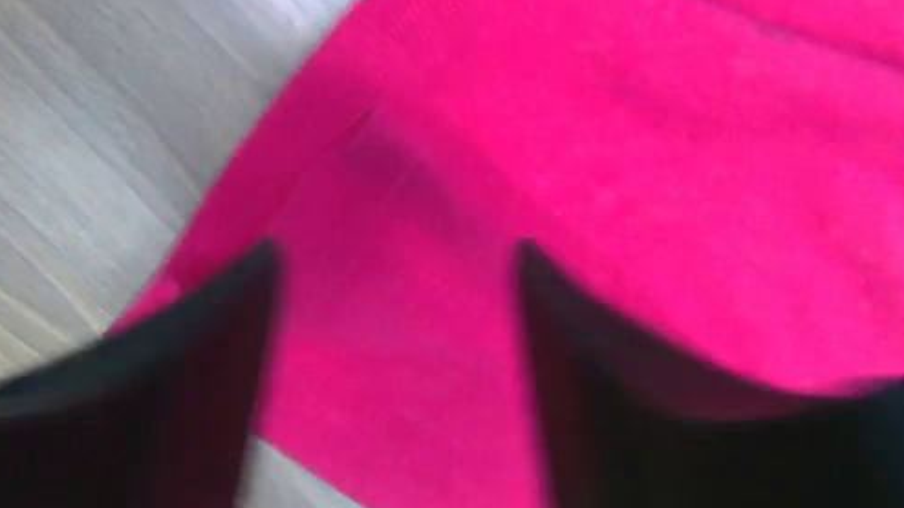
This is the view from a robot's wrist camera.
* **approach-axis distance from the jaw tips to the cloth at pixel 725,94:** 0.070 meters.
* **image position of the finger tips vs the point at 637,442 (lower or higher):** Higher.
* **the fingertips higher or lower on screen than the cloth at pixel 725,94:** Lower.
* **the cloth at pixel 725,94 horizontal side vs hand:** Right.
